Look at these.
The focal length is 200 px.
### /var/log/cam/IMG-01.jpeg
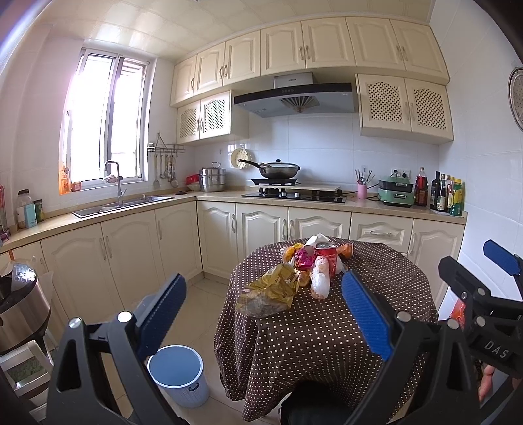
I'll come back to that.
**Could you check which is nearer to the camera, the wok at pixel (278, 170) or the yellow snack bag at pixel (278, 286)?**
The closer one is the yellow snack bag.

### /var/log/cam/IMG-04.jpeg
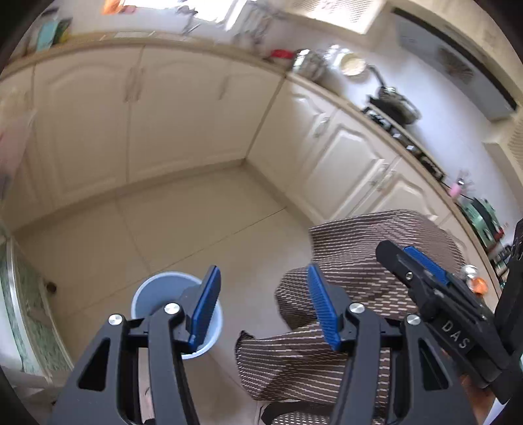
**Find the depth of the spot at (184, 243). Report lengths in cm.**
Roughly 89 cm.

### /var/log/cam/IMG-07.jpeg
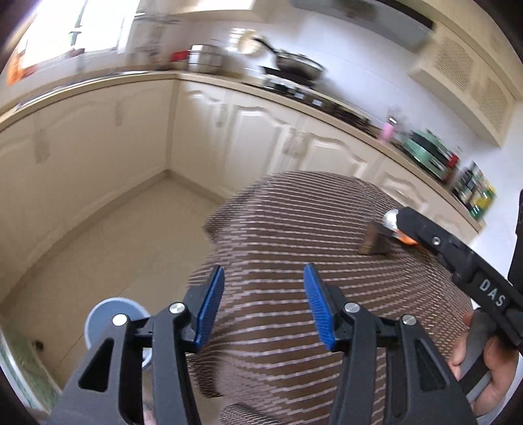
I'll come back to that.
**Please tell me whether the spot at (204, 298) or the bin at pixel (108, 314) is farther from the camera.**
The bin at pixel (108, 314) is the more distant one.

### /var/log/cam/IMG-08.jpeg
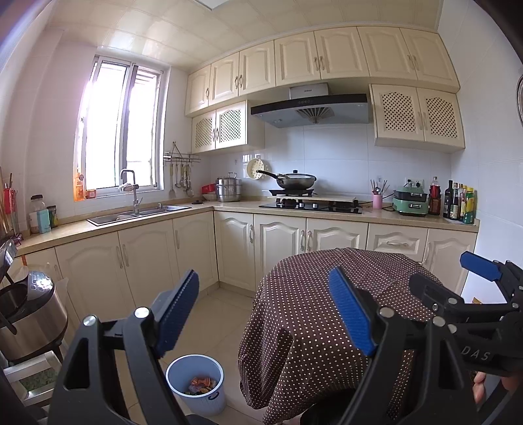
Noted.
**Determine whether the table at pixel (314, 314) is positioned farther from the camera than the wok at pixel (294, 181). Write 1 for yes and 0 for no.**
0

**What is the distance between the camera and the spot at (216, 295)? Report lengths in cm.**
Its depth is about 170 cm.

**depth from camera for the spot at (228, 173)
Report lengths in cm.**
Estimated at 225 cm.

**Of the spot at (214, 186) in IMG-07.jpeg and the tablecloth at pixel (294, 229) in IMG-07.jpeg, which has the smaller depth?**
Pretty sure it's the tablecloth at pixel (294, 229) in IMG-07.jpeg.

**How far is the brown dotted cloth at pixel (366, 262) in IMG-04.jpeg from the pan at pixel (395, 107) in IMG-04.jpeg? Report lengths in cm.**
Close to 109 cm.

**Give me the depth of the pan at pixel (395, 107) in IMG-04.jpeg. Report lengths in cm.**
Looks like 85 cm.

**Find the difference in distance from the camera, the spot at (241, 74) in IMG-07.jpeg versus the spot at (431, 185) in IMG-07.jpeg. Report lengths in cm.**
The gap is 57 cm.

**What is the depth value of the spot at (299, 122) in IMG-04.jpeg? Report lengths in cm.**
109 cm, roughly.

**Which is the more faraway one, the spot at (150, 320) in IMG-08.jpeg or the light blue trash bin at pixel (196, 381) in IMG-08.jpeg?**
The light blue trash bin at pixel (196, 381) in IMG-08.jpeg, I'd say.

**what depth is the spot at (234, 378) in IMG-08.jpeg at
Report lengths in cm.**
The depth is 83 cm.

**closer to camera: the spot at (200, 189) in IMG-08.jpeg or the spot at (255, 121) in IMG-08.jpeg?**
It's the spot at (255, 121) in IMG-08.jpeg.

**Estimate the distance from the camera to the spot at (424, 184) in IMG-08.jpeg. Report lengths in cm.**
I'd estimate 129 cm.

